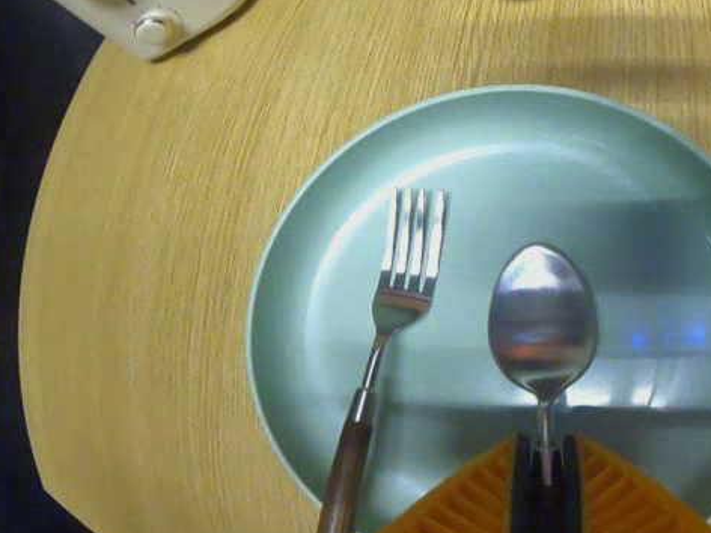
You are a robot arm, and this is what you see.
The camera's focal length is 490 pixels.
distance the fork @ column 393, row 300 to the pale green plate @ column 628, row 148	118 millimetres
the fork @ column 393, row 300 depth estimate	207 millimetres
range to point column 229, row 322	266 millimetres
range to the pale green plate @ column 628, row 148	159 millimetres
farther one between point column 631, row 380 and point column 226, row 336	point column 226, row 336
